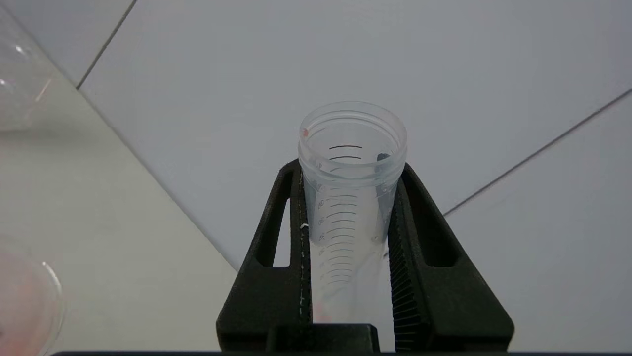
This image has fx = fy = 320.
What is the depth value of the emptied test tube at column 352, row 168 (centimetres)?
13.4cm
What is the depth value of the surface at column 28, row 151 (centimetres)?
30.3cm
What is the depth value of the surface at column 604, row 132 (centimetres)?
28.5cm
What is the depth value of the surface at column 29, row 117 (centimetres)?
32.7cm
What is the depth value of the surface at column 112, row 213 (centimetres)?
32.6cm
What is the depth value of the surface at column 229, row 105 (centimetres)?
36.0cm
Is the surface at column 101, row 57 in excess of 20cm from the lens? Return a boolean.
true
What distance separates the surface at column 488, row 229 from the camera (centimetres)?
33.0cm
